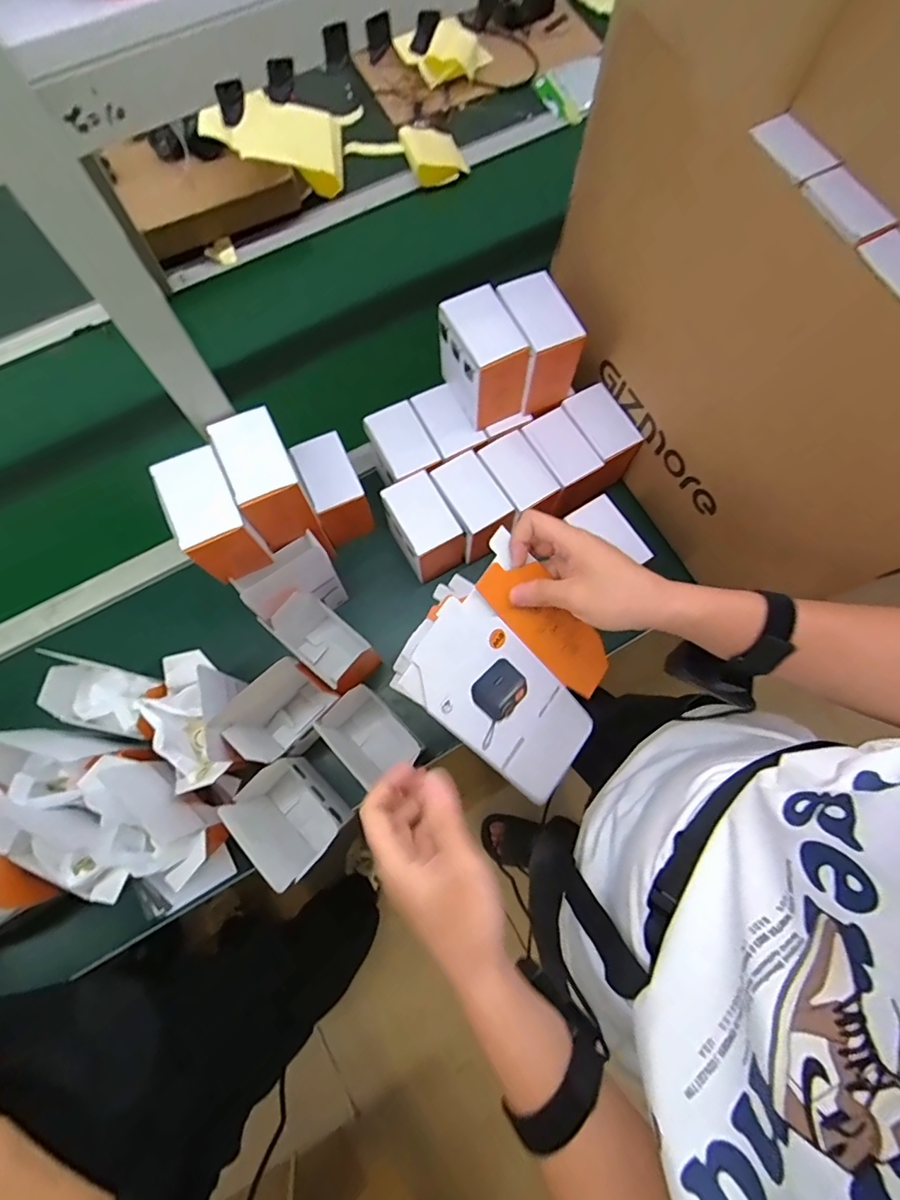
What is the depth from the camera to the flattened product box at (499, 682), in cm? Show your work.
Edge pixels: (434, 596), (592, 726)
True size parallel to the image plane ≈ 18.1 cm
Size in the image = √((592 − 434)² + (726 − 596)²) = 205 px
Focal length ≈ 530 px
Distance from the camera = focal length × true size ÷ size in the image = 530 × 18.1 ÷ 205 = 46.8 cm
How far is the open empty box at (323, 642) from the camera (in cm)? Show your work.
Edge pixels: (282, 604), (365, 681)
True size parallel to the image plane ≈ 13.6 cm
Size in the image = √((365 − 282)² + (681 − 604)²) = 113 px
Distance from the camera = focal length × true size ÷ size in the image = 530 × 13.6 ÷ 113 = 63.8 cm
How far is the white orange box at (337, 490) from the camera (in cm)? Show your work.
Edge pixels: (310, 439), (354, 540)
True size parallel to the image plane ≈ 14.5 cm
Size in the image = √((354 − 310)² + (540 − 439)²) = 110 px
Distance from the camera = focal length × true size ÷ size in the image = 530 × 14.5 ÷ 110 = 69.9 cm
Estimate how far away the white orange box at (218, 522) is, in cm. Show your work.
Edge pixels: (172, 457), (240, 578)
True size parallel to the image plane ≈ 14.5 cm
Size in the image = √((240 − 172)² + (578 − 457)²) = 139 px
Distance from the camera = focal length × true size ÷ size in the image = 530 × 14.5 ÷ 139 = 55.3 cm
